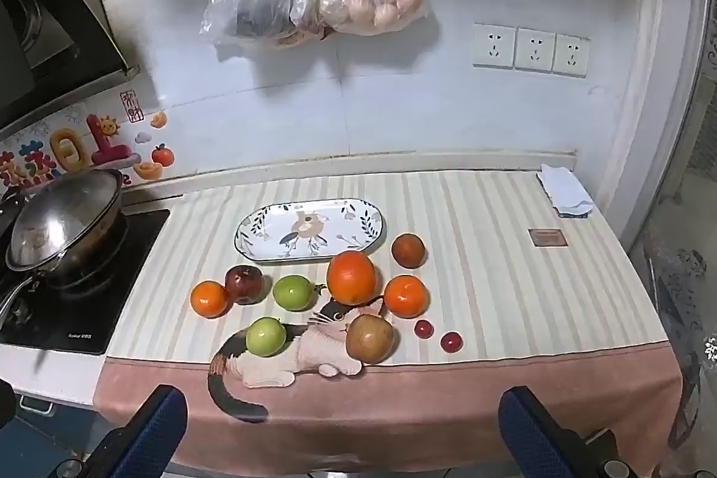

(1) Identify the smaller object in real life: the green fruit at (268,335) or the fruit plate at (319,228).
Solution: green fruit
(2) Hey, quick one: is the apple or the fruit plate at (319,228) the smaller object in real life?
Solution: apple
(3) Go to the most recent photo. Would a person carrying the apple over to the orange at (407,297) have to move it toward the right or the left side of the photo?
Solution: right
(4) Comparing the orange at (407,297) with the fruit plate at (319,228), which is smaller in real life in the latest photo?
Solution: orange
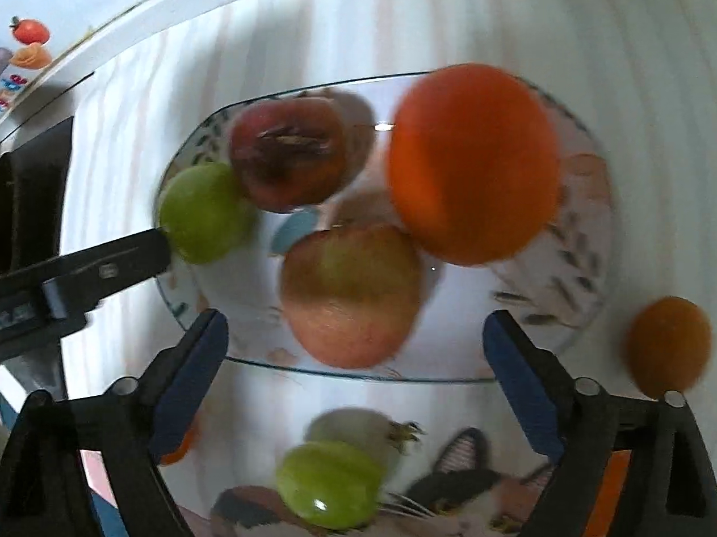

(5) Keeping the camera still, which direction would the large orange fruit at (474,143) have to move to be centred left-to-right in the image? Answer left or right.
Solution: left
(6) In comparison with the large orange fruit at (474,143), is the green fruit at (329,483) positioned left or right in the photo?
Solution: left
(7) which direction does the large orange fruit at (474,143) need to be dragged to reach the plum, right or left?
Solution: left
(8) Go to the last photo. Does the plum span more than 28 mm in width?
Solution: Yes
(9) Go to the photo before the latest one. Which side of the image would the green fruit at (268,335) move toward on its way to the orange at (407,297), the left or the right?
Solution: right
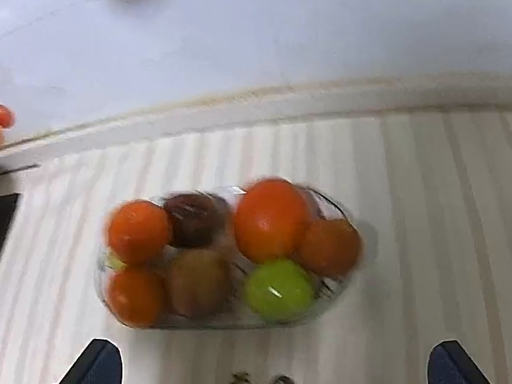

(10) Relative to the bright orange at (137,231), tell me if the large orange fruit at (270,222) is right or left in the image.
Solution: right
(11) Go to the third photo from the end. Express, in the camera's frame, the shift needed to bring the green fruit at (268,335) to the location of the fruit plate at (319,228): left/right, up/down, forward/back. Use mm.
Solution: right by 60, up by 176, forward by 187
